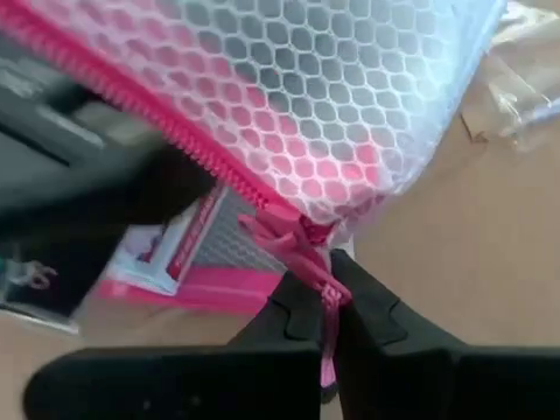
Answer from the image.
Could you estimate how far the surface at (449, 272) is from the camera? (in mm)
153 millimeters
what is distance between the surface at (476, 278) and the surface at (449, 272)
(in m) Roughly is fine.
0.01 meters
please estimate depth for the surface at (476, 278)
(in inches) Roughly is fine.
6 inches
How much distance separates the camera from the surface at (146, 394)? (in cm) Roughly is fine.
4 centimeters
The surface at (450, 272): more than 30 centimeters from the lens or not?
No
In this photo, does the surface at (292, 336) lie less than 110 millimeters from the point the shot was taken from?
Yes
